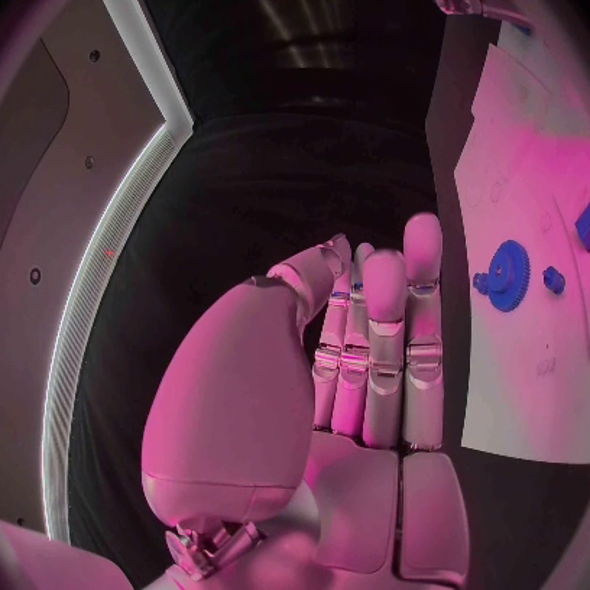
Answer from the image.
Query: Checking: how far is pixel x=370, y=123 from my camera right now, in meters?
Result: 0.975m or so.
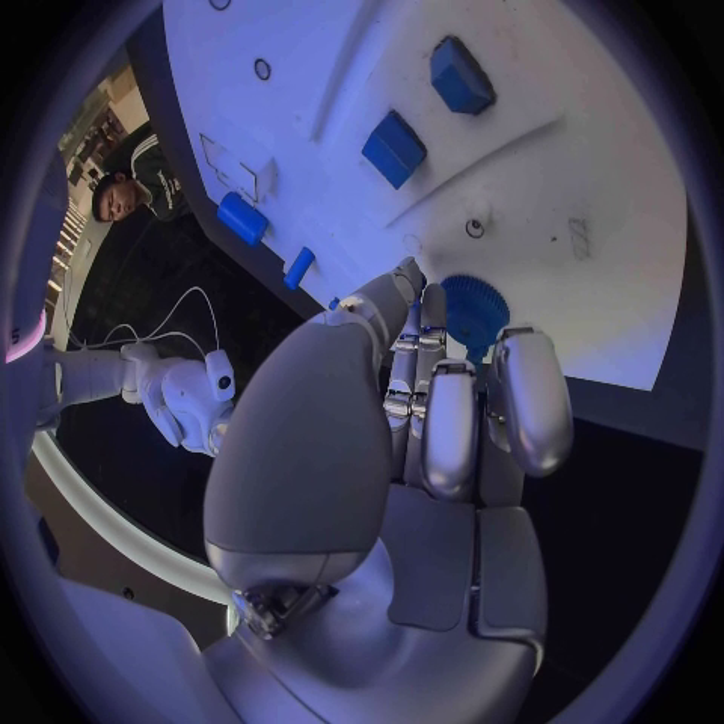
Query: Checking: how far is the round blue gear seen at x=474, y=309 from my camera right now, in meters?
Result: 0.128m or so.
